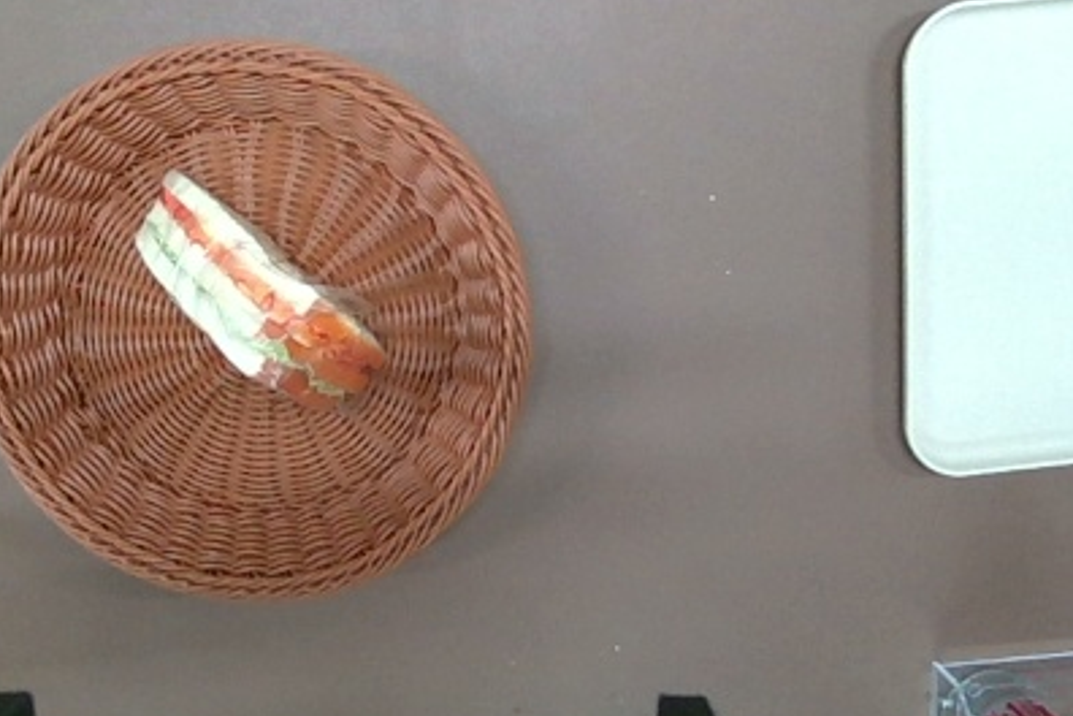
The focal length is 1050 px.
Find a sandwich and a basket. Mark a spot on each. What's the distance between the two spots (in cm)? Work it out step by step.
Sandwich: at (261, 291), depth: about 48.1 cm
Basket: at (60, 429), depth: about 58.3 cm
Offset across the image: about 14.5 cm
Depth offset = 58.3 - 48.1 = 10.2 cm
Straight-line distance = sqrt(offset across the image^2 + depth offset^2) = sqrt(14.5^2 + 10.2^2) = 17.7 cm
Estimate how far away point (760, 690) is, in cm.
65.1
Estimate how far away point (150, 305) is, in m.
0.584
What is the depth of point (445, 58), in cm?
56.7
